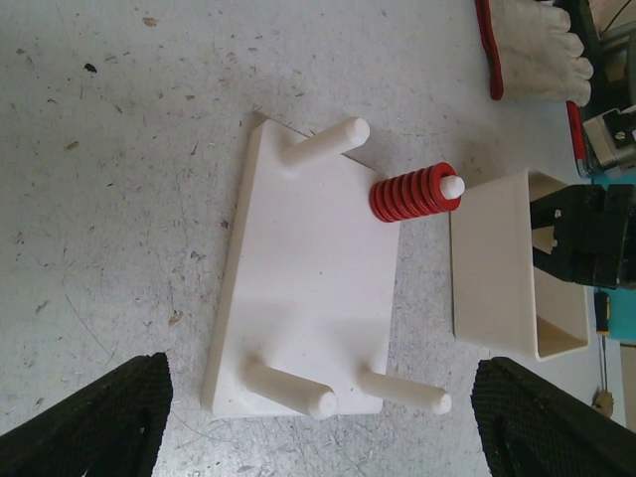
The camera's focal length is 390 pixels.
### Looking at this photo, what's the depth of the board at (310,268) (cm)? Answer in JSON.
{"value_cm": 22.7}

### The spot at (32,206) or the spot at (266,150): which one is farther away from the camera? Answer in JSON.
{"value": "spot at (266,150)"}

### Judging from the image, how far is the board at (310,268) from the spot at (295,335) (cm)? Answer in JSON.
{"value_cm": 3.9}

### What's the spatial distance between the spot at (32,206) and the spot at (613,298) (cm)? Answer in JSON.
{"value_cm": 67.7}

### What's the z-distance of the spot at (261,391) from the camera (cm)? Answer in JSON.
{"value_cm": 18.1}

### how far is it the spot at (511,456) to the spot at (261,391)
Report lengths in cm. Answer in JSON.
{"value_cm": 12.3}

